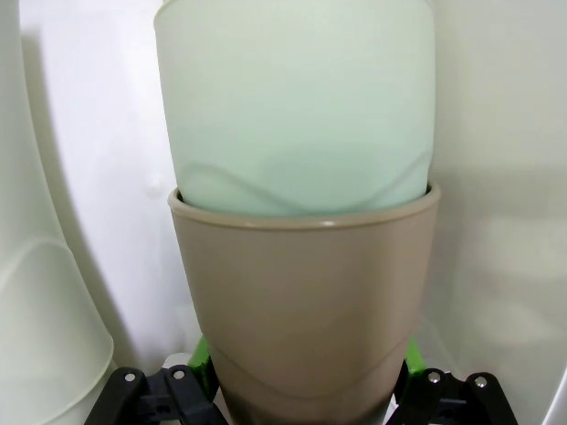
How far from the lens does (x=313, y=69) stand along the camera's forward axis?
0.175 feet

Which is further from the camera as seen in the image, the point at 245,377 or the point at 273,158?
the point at 245,377

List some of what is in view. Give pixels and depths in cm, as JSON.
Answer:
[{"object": "mint cup", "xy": [295, 104], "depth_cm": 5.6}, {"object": "brown cup", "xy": [304, 305], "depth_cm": 6.6}]

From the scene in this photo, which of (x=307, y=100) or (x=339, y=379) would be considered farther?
(x=339, y=379)

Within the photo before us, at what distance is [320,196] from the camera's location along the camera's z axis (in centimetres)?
6.3

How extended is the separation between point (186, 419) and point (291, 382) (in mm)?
31

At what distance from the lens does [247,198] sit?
0.065m

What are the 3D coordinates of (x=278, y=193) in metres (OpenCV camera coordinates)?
(-0.001, -0.004, 0.063)

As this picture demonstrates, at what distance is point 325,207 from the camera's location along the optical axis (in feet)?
0.210

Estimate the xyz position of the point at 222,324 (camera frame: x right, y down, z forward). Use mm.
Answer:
(-15, 27, 76)

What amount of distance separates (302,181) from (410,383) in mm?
75

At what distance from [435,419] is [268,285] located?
7.4cm

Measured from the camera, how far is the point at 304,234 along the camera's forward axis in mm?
59

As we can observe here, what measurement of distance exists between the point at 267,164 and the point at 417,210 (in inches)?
1.28

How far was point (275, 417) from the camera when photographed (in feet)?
0.277

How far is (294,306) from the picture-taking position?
6.6 cm

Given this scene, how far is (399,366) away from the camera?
8.9cm

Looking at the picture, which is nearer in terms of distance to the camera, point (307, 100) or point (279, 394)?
point (307, 100)
